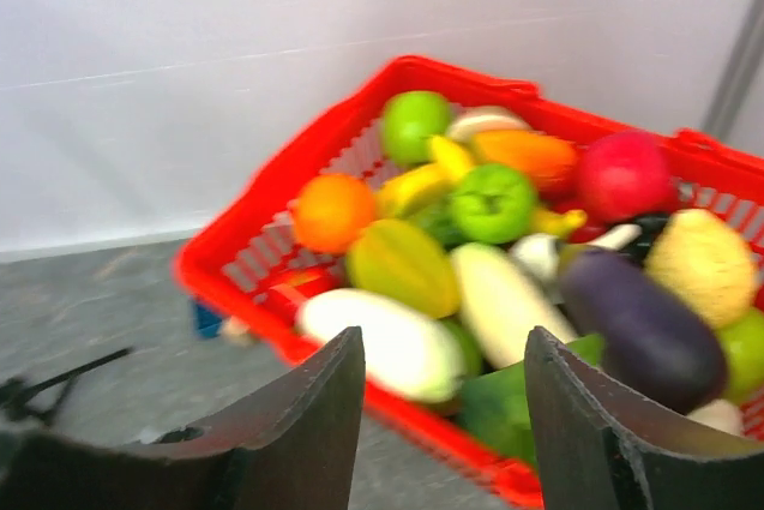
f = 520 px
The green apple seen at (x=492, y=203) — how wide is it in reality? -> 6.4 centimetres
Which one is more distant from the lens: the white vegetable seen at (x=411, y=347) or the green apple seen at (x=492, y=203)? -> The green apple
Between the yellow-green fruit seen at (x=397, y=261) and the green apple seen at (x=492, y=203), how far is it? -> 8.8 centimetres
How much jaw opening does the red apple seen at (x=626, y=189) require? -> 7.0 centimetres
